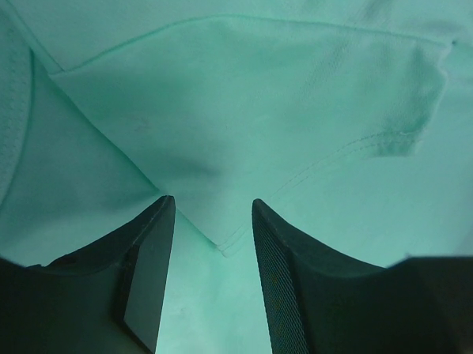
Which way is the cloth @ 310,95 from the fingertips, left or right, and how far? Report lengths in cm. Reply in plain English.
5.2 centimeters to the right, approximately.

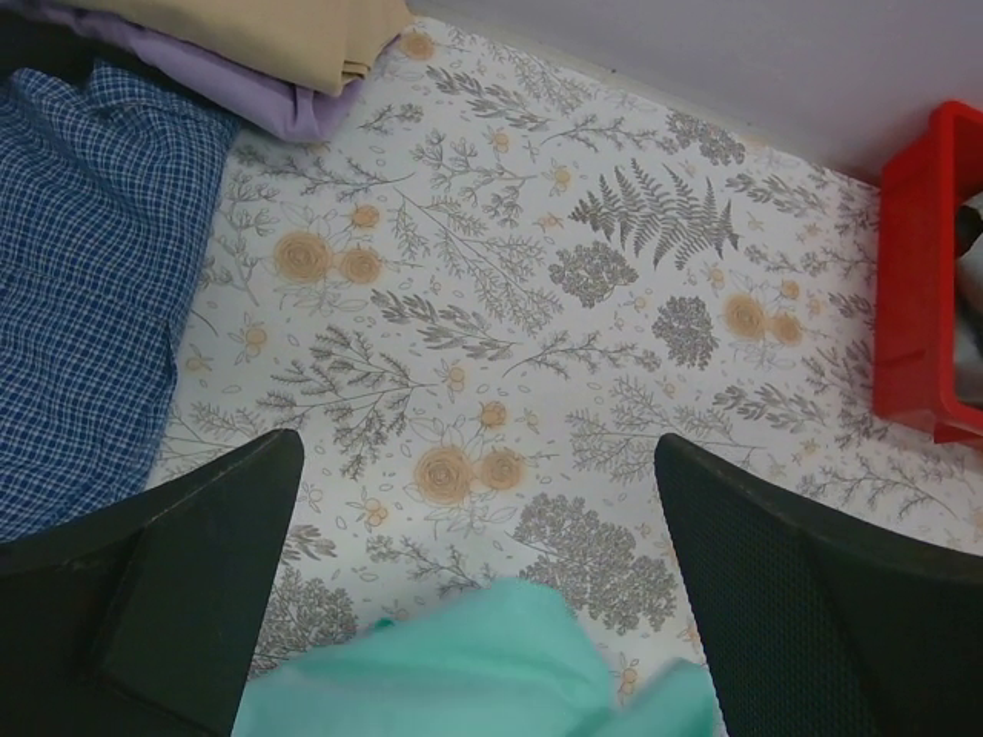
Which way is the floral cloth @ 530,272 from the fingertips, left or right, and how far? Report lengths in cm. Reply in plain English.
3.9 centimeters to the right, approximately.

